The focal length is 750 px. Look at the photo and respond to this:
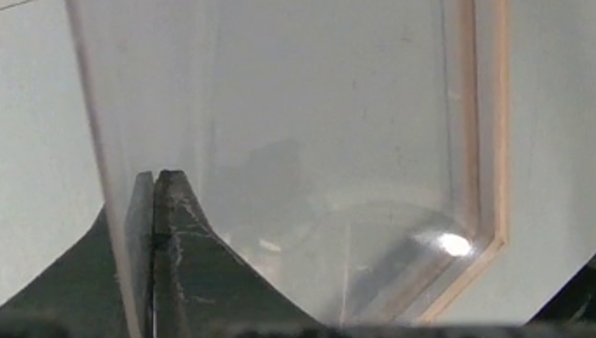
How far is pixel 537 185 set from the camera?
479 millimetres

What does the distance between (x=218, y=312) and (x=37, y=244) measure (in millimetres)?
152

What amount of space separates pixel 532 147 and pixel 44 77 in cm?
32.7

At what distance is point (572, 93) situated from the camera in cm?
47.5

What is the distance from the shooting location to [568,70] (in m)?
0.463

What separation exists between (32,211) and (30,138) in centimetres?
2.3

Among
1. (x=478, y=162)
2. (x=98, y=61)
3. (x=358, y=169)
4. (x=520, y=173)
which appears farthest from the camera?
(x=520, y=173)

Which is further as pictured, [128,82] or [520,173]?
[520,173]

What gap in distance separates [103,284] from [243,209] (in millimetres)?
193

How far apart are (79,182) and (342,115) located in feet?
0.408

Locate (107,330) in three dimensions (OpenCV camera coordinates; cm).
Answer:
(-1.9, 1.6, 7.2)

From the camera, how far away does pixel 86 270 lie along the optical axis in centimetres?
9.1

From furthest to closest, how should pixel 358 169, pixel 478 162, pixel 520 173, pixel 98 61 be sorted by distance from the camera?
pixel 520 173
pixel 478 162
pixel 358 169
pixel 98 61

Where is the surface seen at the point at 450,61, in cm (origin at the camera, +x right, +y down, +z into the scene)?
(6.8, -5.0, 35.9)

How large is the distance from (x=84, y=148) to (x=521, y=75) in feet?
0.898

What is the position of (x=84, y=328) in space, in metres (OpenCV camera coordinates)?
(-0.021, 0.016, 0.073)

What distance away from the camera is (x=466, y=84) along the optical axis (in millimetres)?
368

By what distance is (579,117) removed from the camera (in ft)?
1.629

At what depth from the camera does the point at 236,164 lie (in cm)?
26.9

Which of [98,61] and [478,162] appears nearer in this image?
[98,61]

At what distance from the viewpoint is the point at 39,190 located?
0.211 meters

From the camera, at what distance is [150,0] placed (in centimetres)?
21.6

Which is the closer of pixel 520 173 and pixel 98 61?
pixel 98 61
